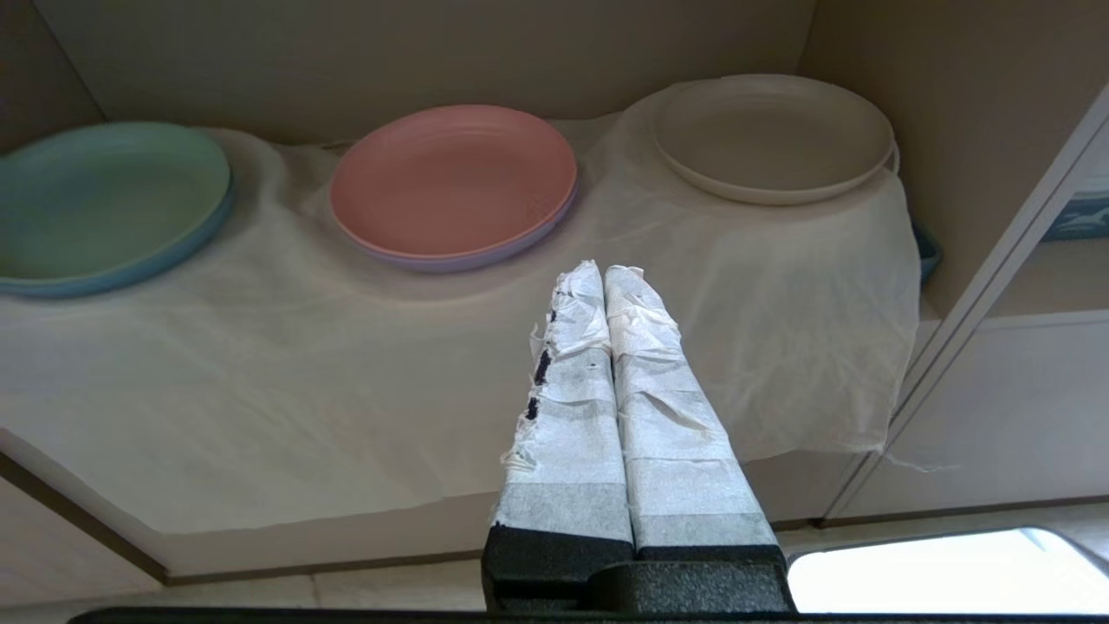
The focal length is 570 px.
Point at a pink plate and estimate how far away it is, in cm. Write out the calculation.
Location: (452, 178)
Edges: (338, 223), (573, 151)
Size in the image = sqrt((573 - 338)**2 + (223 - 151)**2) = 246 px
True size ~ 19.5 cm
Depth = focal length * true size / size in the image = 570 * 19.5 / 246 = 45.2 cm
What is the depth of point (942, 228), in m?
0.447
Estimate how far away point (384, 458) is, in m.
0.468
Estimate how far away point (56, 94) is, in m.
0.540
